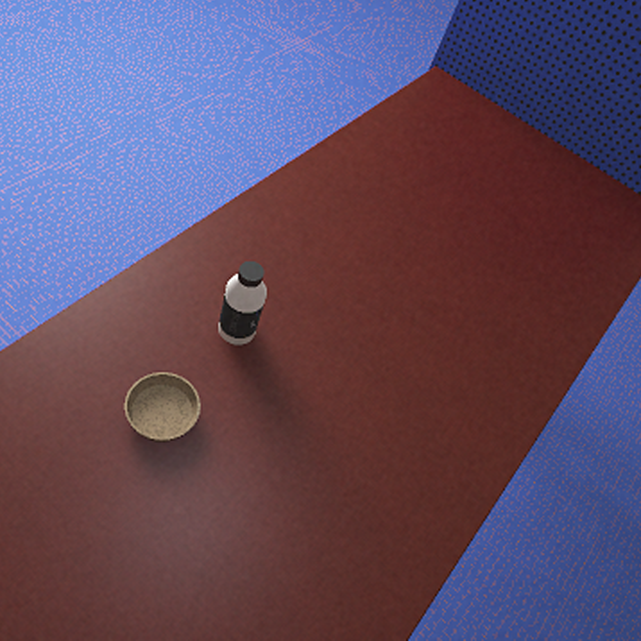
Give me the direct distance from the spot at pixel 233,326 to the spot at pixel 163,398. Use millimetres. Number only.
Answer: 126
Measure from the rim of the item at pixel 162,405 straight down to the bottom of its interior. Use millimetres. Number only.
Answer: 18
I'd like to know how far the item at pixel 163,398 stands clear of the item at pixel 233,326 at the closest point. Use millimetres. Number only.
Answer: 91
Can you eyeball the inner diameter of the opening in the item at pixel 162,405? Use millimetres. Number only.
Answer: 82
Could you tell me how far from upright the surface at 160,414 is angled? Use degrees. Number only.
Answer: 90
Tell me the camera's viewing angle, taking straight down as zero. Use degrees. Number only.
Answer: 38
